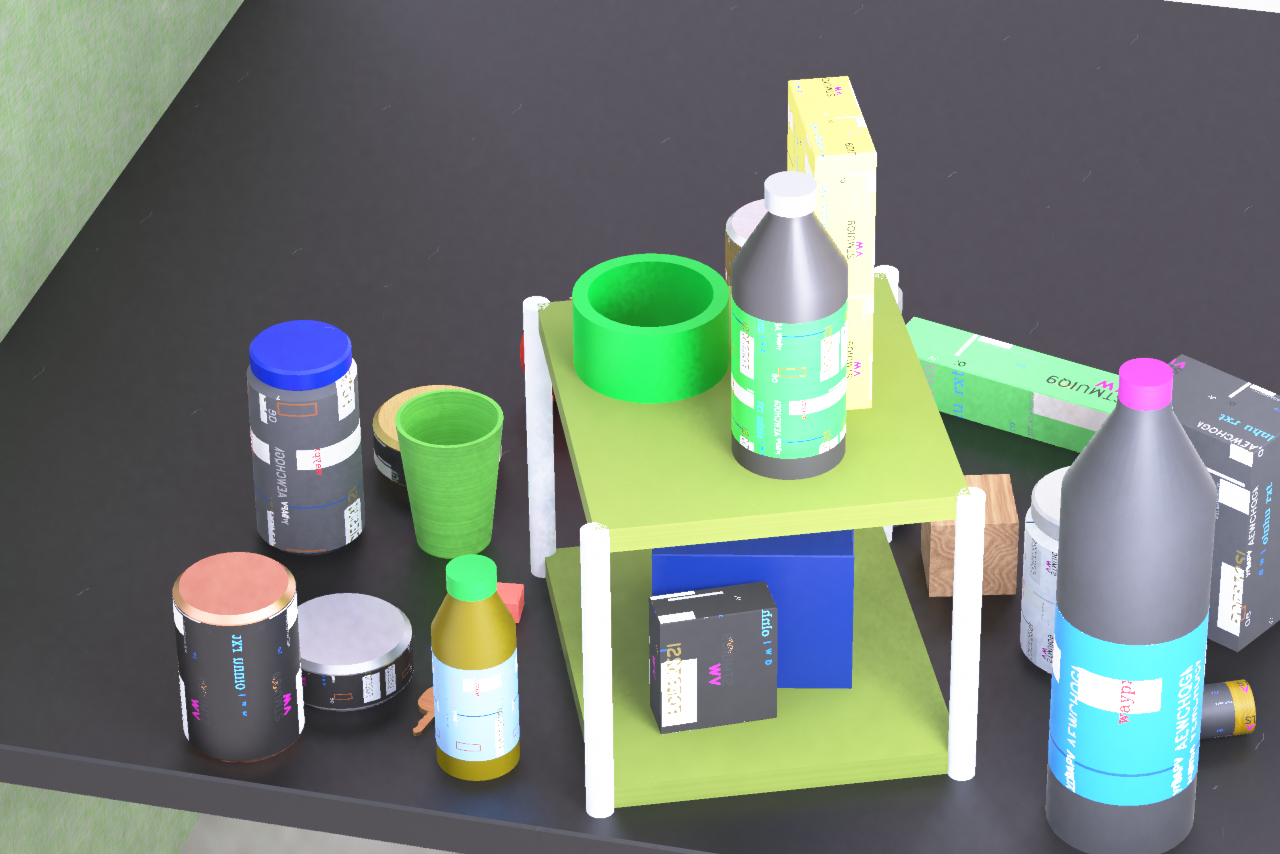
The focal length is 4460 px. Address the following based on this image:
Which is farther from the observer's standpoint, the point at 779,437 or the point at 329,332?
the point at 329,332

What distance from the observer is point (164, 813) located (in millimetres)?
3609

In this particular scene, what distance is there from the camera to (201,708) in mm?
2686

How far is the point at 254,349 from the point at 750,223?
38.2 cm

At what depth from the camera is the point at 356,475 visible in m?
2.87

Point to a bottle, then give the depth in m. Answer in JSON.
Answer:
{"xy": [475, 674], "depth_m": 2.644}

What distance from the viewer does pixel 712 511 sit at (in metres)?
2.57

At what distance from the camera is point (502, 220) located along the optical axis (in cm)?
324.6

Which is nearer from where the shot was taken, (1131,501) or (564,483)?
(1131,501)

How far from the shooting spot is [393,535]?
9.539 ft

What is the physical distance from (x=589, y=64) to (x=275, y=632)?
89.9 cm

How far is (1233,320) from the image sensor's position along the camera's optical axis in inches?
122.79

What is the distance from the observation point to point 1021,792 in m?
2.67

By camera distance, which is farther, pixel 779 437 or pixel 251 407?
pixel 251 407

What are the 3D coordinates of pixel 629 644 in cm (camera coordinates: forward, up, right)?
(277.6, -13.5, -0.7)

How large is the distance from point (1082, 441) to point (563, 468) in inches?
13.65

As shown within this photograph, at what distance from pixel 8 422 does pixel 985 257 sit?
2.319 feet

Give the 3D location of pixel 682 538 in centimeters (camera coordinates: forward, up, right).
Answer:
(256.5, -6.4, 2.4)
